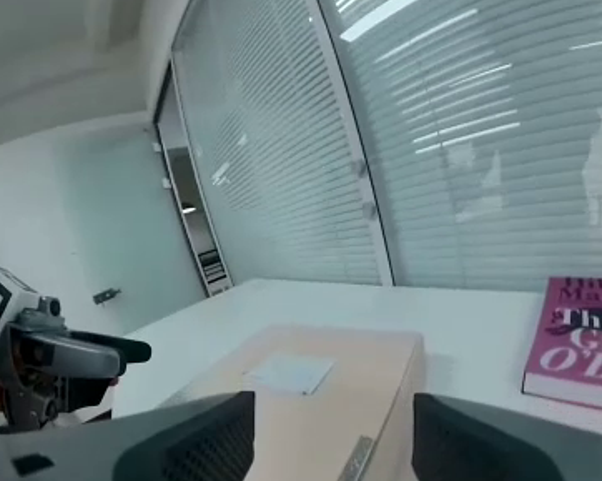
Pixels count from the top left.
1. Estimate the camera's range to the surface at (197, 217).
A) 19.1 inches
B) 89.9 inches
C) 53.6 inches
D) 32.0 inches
B)
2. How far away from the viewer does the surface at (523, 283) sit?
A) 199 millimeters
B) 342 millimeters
B)
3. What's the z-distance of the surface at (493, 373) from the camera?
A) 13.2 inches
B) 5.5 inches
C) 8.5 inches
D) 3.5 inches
C)
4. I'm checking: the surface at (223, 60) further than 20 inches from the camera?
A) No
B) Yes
B)
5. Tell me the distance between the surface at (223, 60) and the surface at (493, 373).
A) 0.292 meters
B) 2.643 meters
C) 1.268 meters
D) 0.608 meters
C)
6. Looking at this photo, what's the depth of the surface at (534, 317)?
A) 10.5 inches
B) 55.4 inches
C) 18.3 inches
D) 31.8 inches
A)
